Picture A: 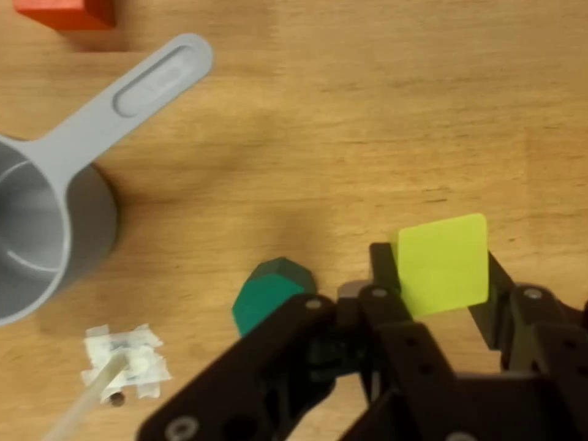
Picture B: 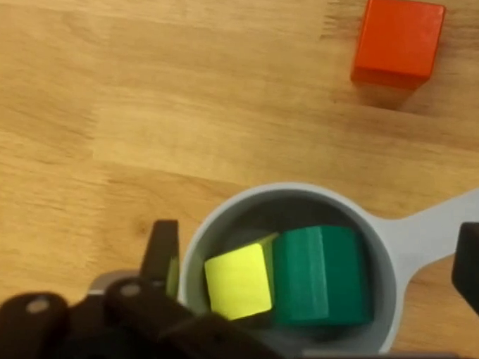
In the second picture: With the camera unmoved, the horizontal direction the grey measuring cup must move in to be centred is left.
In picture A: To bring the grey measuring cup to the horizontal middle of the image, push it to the right.
